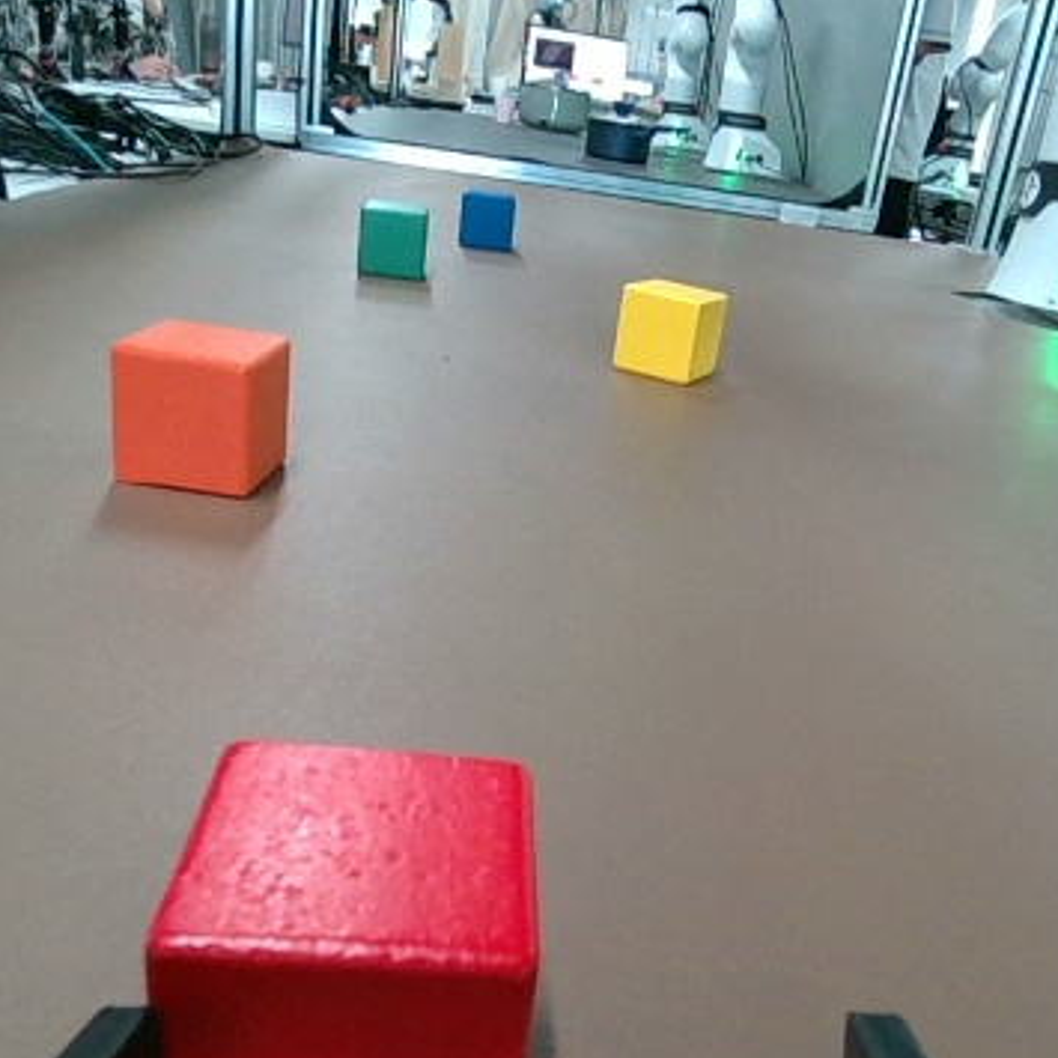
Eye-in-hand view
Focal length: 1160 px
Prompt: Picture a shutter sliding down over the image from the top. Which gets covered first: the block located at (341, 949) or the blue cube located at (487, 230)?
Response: the blue cube

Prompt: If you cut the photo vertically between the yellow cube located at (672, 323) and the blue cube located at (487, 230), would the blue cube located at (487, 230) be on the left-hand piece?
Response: yes

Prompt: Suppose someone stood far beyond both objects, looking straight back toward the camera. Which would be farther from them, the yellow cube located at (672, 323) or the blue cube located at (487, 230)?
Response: the yellow cube

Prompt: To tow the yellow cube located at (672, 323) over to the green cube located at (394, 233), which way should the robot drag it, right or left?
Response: left

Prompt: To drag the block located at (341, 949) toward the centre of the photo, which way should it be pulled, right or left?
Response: right

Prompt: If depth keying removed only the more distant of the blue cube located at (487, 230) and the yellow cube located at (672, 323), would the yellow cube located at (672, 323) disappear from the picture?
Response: no

